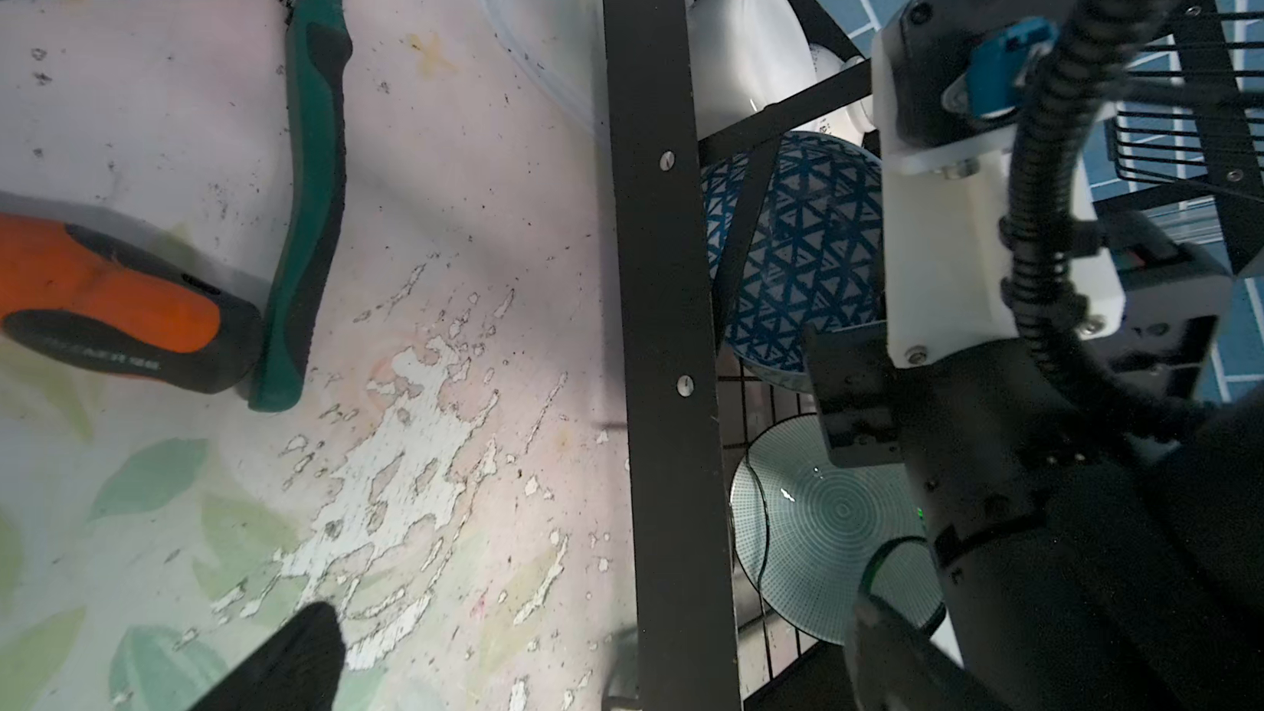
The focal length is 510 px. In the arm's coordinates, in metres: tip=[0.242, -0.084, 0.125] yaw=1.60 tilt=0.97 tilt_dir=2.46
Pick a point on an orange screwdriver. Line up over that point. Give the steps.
Orange screwdriver: at (54, 284)
Going straight down, the gripper lands at: (344, 540)
Gap right in the picture ≈ -0.078 m
Gap up in the picture ≈ 0.064 m
Picture right, in the arm's axes = (cos(yaw), sin(yaw)) = (cos(1.60), sin(1.60)) = (-0.029, 1.000)
Picture up, in the arm's axes = (-sin(yaw), cos(yaw)) = (-1.000, -0.029)
Move = gap right × picture right + gap up × picture up = -0.078 × (-0.029, 1.000) + 0.064 × (-1.000, -0.029) = (-0.062, -0.080) m
Goal = tip + move = (0.242, -0.084) + (-0.062, -0.080) = (0.180, -0.164) m
Distance to move = √((-0.062)² + (-0.080)²) = 0.101 m
Already lined up (within 0.02 m)? 0.101 ≥ 0.02, so no
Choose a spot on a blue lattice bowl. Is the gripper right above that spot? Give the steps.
Blue lattice bowl: at (810, 277)
Going straight down, the gripper lands at: (344, 540)
Gap right in the picture ≈ 0.178 m
Gap up in the picture ≈ 0.102 m
Picture right, in the arm's axes = (cos(yaw), sin(yaw)) = (cos(1.60), sin(1.60)) = (-0.029, 1.000)
Picture up, in the arm's axes = (-sin(yaw), cos(yaw)) = (-1.000, -0.029)
Move = gap right × picture right + gap up × picture up = 0.178 × (-0.029, 1.000) + 0.102 × (-1.000, -0.029) = (-0.107, 0.175) m
Goal = tip + move = (0.242, -0.084) + (-0.107, 0.175) = (0.135, 0.091) m
Distance to move = √((-0.107)² + 0.175²) = 0.205 m
Lined up (within 0.02 m)? 0.205 ≥ 0.02, so no
